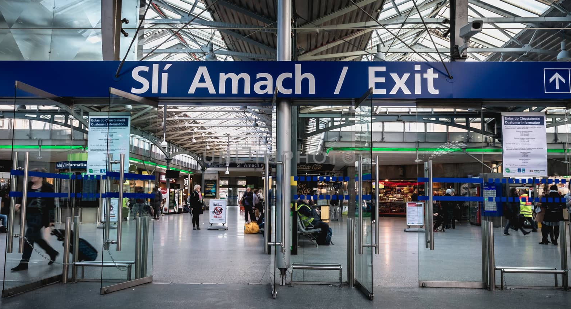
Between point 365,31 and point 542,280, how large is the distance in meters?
7.98

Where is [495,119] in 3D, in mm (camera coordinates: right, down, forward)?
(2622, -435, 5378)

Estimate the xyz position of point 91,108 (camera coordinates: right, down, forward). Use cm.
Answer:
(-250, -59, 556)

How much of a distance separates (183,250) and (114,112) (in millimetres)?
3899

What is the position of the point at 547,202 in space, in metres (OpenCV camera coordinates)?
(3.16, 0.58, 5.20)

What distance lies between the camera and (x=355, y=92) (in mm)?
5205

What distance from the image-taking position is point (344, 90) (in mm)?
5217

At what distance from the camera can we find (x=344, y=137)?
16.4 feet

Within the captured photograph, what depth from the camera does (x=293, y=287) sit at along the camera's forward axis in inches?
194

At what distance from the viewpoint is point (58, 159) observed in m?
5.41

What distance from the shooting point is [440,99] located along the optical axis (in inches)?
207

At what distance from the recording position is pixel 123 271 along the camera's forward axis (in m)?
4.82

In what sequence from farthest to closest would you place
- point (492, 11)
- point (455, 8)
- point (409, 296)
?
point (492, 11) → point (455, 8) → point (409, 296)

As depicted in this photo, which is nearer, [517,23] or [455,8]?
[455,8]

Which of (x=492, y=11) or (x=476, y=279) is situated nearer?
(x=476, y=279)

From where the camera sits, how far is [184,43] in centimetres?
1485

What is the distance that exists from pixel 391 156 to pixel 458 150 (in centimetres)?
1584

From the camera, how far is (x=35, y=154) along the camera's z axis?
5.05 metres

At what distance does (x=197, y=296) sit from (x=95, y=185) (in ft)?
6.25

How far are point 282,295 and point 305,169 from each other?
1574 mm

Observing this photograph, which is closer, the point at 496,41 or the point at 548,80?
the point at 548,80

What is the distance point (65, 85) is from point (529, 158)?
18.9 ft

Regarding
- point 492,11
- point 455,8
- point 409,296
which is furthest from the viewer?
point 492,11
